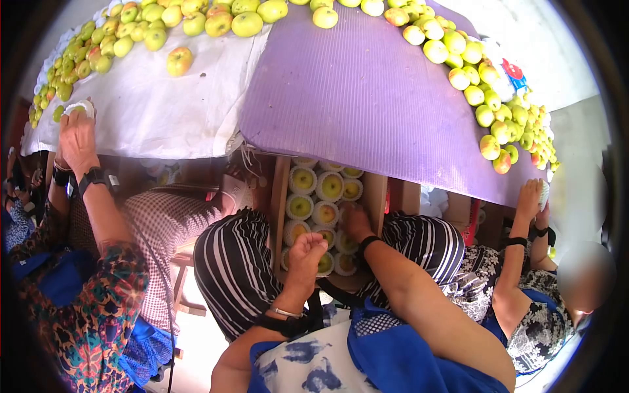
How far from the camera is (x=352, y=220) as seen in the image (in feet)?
1.760

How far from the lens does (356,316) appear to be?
275 mm

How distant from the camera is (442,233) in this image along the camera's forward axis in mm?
347

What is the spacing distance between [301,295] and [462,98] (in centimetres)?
61.5

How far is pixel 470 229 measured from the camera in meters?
0.597

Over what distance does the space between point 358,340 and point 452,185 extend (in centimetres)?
35.7

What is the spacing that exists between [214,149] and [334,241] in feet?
1.435

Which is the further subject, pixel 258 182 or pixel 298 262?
pixel 258 182

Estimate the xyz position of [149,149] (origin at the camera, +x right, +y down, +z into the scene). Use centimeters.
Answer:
(-28.8, -8.2, 27.4)

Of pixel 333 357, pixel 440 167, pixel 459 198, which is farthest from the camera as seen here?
pixel 459 198

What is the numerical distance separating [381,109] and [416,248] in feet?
0.975

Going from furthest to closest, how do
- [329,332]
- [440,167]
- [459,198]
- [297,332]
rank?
[459,198], [440,167], [297,332], [329,332]

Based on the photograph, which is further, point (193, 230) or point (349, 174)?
point (349, 174)

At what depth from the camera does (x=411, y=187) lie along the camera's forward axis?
1.865 feet

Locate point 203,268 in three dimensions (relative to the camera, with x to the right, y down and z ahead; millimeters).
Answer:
(-161, 114, 264)

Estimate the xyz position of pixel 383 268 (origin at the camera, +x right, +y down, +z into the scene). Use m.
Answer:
(0.147, 0.145, 0.355)

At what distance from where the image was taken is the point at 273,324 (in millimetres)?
272

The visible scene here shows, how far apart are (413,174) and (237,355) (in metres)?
0.447

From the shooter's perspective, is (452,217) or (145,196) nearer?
(145,196)

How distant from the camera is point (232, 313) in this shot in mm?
270

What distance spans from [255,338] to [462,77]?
28.66 inches

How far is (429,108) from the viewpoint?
0.360 metres

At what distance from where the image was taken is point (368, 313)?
0.272 meters
